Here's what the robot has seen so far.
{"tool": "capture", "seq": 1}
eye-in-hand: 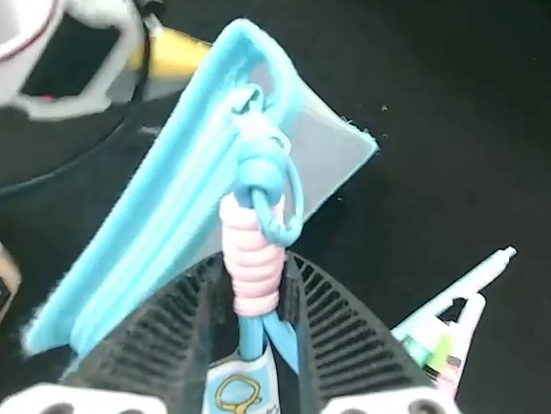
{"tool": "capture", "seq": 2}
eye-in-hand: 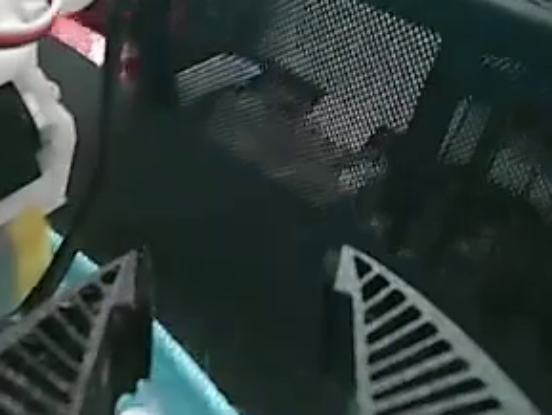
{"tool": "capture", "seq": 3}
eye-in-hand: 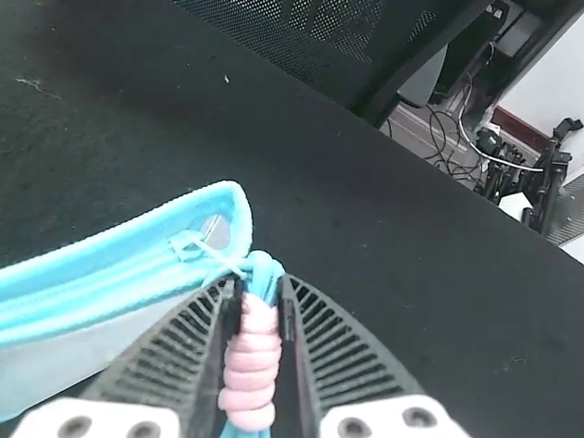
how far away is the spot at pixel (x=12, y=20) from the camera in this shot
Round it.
16 in.

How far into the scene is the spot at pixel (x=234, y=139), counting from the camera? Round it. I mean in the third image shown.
16 in.

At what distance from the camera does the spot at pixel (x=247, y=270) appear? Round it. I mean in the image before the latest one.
20 in.

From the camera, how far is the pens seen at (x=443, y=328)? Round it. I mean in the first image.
13 in.

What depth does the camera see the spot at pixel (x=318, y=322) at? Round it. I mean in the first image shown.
4 in.

